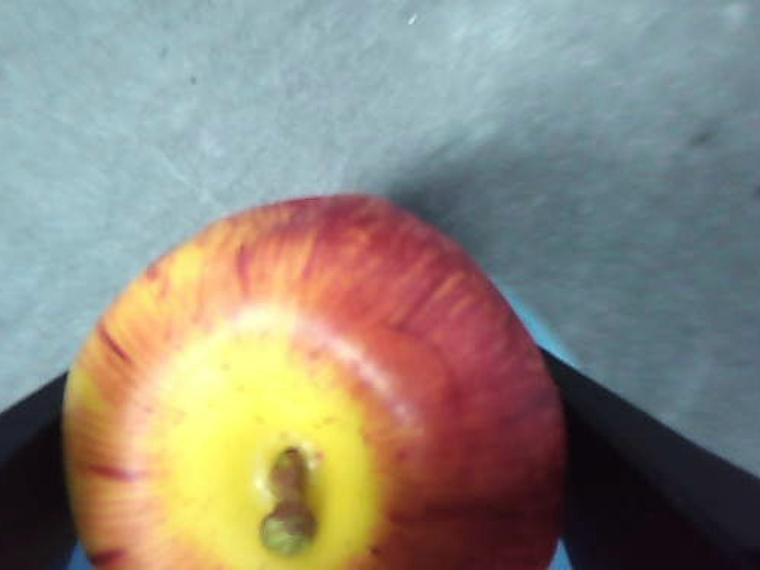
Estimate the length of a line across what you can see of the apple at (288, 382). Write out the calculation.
Physical size ≈ 6.2 cm
Endpoints: (67, 382), (552, 382)
Apparent size = 552 − 67 = 485 px
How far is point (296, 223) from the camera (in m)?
0.09
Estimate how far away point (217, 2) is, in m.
0.21
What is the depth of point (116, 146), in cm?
20.8
